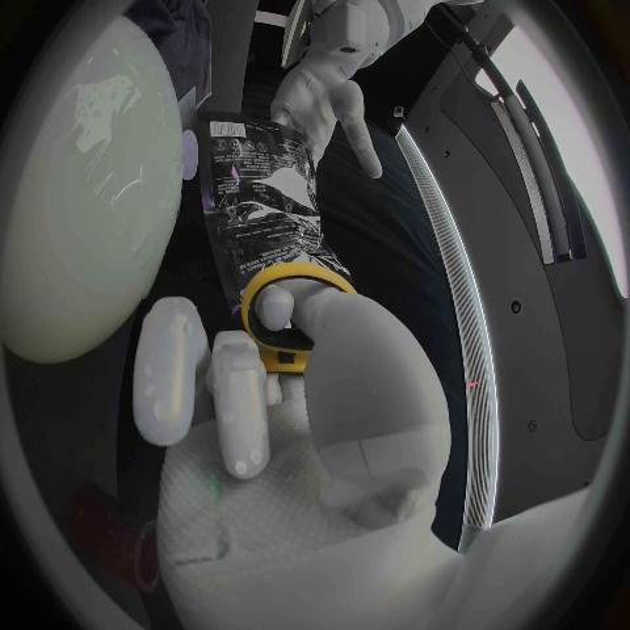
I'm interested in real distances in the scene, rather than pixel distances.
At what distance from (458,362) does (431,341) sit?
392 mm

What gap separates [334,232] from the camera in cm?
89.0

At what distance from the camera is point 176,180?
0.07 meters

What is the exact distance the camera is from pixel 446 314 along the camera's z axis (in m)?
1.15

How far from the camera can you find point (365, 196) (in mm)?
1135

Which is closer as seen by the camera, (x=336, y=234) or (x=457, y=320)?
(x=336, y=234)

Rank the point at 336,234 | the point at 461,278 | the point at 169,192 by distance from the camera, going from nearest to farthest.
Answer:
the point at 169,192
the point at 336,234
the point at 461,278

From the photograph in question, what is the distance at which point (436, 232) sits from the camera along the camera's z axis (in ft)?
4.68

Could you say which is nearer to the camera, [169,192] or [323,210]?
[169,192]

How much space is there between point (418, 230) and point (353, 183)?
66.8 cm

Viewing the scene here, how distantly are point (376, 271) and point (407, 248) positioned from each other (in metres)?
0.44

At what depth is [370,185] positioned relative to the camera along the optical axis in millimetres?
1218

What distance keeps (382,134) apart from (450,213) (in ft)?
4.76

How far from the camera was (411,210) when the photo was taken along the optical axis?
1378mm

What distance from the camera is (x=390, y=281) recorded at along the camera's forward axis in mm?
964

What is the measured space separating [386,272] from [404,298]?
171 millimetres

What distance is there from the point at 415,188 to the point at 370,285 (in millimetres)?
1538

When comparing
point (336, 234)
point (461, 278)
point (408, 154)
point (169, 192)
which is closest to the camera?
point (169, 192)

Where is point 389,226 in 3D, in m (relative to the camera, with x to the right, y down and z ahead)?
(0.556, -0.498, 1.136)

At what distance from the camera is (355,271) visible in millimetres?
867

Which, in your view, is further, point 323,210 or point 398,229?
point 398,229

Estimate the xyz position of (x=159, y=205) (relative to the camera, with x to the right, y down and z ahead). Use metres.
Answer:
(-0.072, -0.042, 0.061)

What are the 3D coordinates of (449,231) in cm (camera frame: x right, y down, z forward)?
(128.1, -60.9, 128.1)
